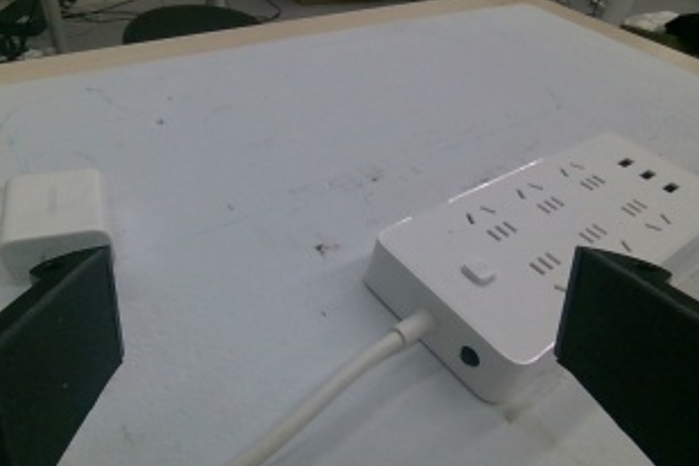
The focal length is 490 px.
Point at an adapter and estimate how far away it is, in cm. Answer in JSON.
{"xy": [471, 259], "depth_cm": 22.1}
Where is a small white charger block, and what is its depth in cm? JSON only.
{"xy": [55, 200], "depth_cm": 22.7}
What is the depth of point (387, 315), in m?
0.23
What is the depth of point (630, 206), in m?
0.26
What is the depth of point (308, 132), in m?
0.34
